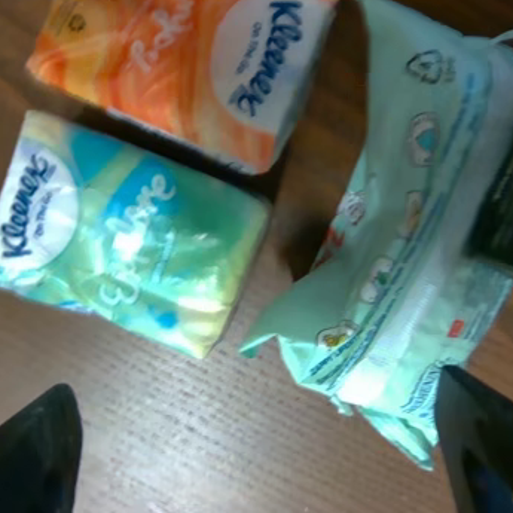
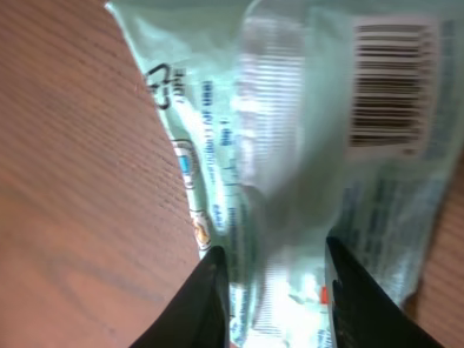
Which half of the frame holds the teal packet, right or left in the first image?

Left

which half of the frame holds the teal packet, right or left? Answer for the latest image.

Right

